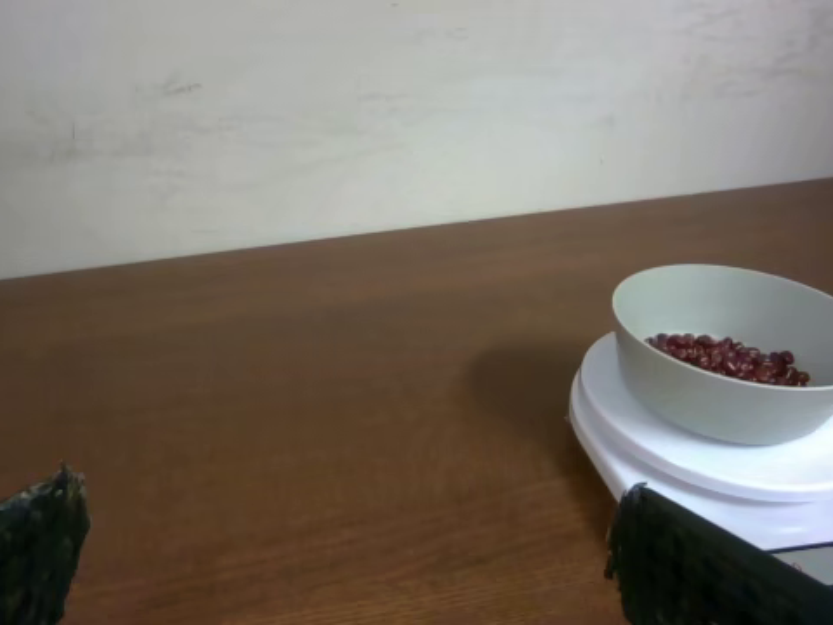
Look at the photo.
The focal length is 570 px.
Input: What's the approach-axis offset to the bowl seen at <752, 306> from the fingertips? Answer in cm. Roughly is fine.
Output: about 23 centimetres
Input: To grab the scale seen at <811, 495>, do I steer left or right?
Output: right
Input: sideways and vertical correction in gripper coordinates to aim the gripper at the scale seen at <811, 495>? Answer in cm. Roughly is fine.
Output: 21 centimetres right; 12 centimetres down
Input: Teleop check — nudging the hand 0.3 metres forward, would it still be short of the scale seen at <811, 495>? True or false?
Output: false
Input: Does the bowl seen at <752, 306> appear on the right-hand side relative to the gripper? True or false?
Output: true
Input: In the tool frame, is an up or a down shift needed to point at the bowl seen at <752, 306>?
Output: down
